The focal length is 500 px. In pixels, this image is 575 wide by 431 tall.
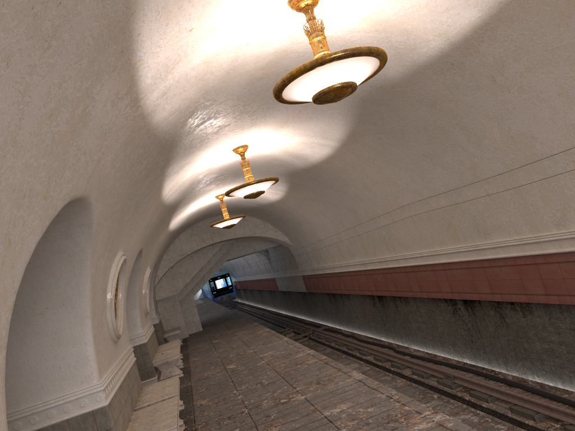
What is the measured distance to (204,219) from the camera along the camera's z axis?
712 inches

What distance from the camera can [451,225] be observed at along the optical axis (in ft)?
27.3

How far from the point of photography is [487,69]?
5338 millimetres

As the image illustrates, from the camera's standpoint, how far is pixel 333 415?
577cm

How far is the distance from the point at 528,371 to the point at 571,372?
945 millimetres

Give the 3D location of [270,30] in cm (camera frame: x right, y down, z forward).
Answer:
(-16, -175, 469)

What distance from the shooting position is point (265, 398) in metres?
7.31

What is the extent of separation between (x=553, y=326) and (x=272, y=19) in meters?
5.54

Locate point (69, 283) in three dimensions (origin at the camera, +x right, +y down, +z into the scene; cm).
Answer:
(-220, 68, 504)

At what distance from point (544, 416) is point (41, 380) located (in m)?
6.02

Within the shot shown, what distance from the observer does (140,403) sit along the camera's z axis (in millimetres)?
7098

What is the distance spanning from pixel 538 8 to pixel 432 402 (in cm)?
637

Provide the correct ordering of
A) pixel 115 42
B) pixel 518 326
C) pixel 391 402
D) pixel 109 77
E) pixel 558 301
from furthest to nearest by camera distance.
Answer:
pixel 518 326 > pixel 558 301 > pixel 391 402 > pixel 109 77 > pixel 115 42

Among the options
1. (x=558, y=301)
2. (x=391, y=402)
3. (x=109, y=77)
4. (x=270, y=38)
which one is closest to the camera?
(x=109, y=77)

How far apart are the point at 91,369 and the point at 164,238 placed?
8.76 meters

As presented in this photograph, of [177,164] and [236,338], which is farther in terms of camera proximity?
[236,338]

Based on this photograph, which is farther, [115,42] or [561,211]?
[561,211]

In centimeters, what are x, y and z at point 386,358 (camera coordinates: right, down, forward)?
(222, 323, 1121)

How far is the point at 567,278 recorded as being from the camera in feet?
20.3

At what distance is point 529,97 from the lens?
5338mm

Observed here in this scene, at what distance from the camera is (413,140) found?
750cm

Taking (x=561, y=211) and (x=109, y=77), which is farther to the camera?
(x=561, y=211)

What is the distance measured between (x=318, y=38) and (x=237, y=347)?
33.3ft
